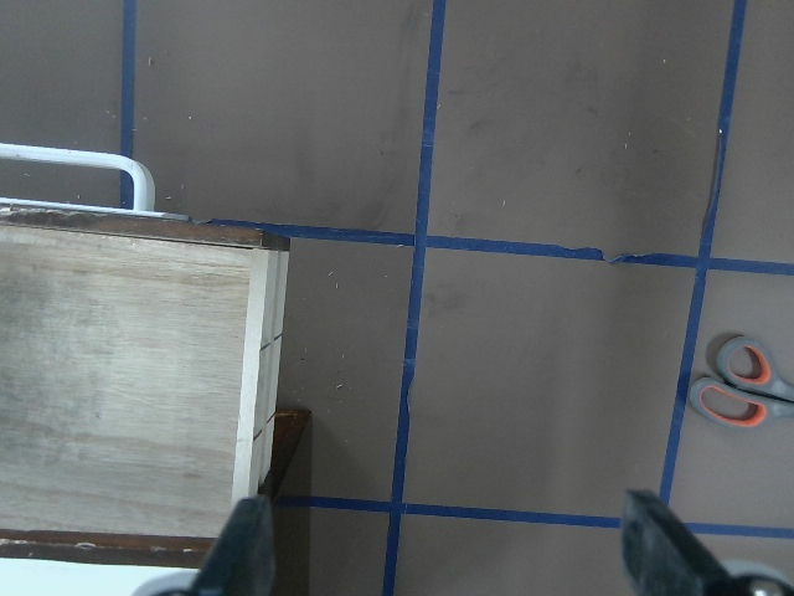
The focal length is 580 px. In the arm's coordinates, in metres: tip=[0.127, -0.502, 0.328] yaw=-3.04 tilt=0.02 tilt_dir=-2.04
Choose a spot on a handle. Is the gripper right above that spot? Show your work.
Handle: at (764, 381)
Where the gripper would land: (413, 333)
Error right in the picture: about 0.299 m
Error up in the picture: about -0.048 m
Picture right, in the arm's axes = (cos(yaw), sin(yaw)) = (cos(-3.04), sin(-3.04)) = (-0.995, -0.101)
Picture up, in the arm's axes = (-sin(yaw), cos(yaw)) = (0.101, -0.995)
Move = error right * picture right + error up * picture up = 0.299 * (-0.995, -0.101) + (-0.048) * (0.101, -0.995) = (-0.302, 0.018) m
Target = tip + move = (0.127, -0.502) + (-0.302, 0.018) = (-0.175, -0.484) m
Distance to move = sqrt((-0.302)^2 + 0.018^2) = 0.303 m
Lined up (within 0.02 m)? 0.303 >= 0.02, so no
